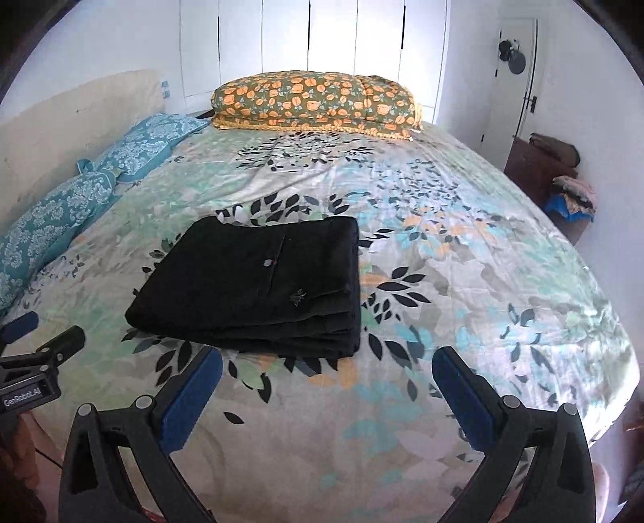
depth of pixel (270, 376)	24.8 cm
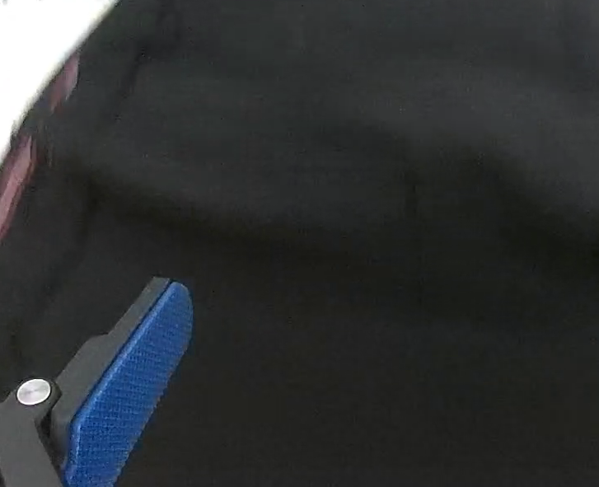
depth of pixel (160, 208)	17.7 cm
